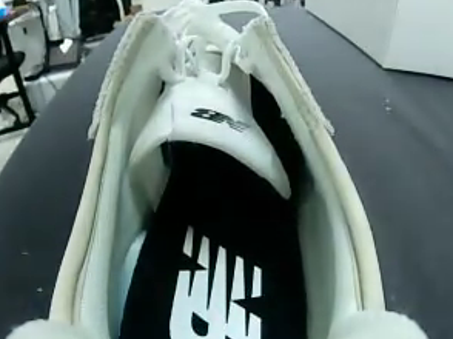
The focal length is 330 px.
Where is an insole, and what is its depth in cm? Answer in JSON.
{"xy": [216, 302], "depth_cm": 10.4}
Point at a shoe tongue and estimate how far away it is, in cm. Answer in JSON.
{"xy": [202, 113], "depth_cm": 11.0}
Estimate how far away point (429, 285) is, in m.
0.15
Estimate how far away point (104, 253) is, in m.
0.08
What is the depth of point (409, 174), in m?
0.21
